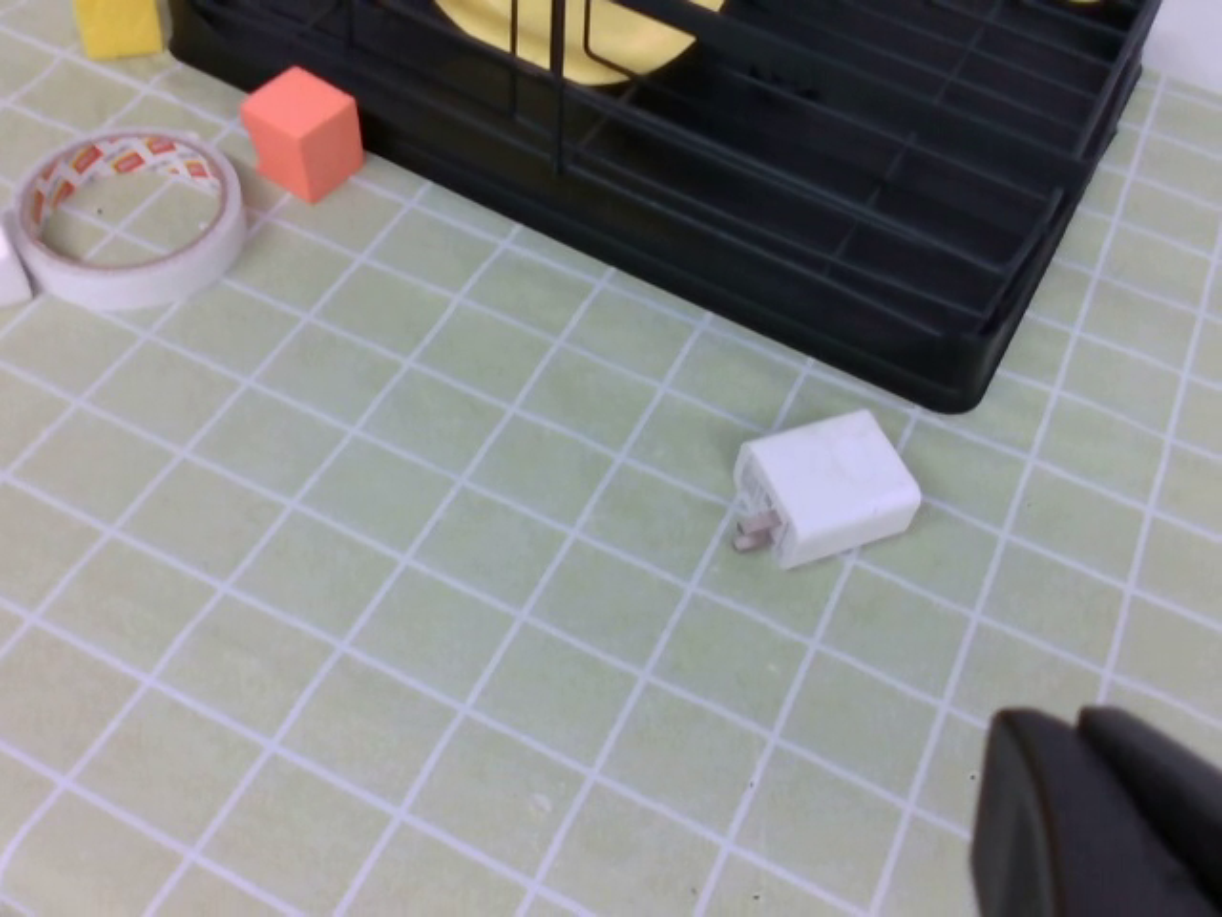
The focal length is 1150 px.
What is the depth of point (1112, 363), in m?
0.529
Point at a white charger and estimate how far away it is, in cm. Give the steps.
Pixel: (829, 488)
Edges: (745, 513), (902, 462)
Size in the image = √((902 - 745)² + (513 - 462)²) = 165 px
Real size ≈ 6.2 cm
Depth = focal length × real size / size in the image = 1150 × 6.2 / 165 = 43.2 cm
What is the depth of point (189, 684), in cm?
39.6
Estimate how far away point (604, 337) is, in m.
0.506
